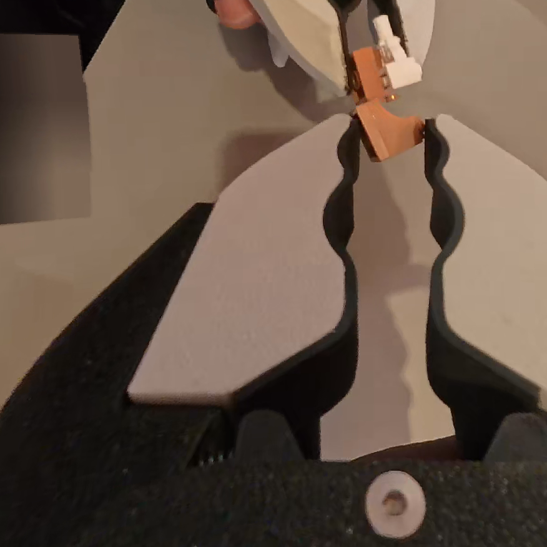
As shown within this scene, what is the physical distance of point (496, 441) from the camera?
0.060 m

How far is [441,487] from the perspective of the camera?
5.5cm

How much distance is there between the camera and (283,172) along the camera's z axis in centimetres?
10.3

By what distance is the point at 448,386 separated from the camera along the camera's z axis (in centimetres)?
7.6

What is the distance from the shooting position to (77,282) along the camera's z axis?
0.935ft

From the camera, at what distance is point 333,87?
6.18 inches

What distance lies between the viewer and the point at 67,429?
7.2 centimetres

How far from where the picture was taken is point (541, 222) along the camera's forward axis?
8.2 cm
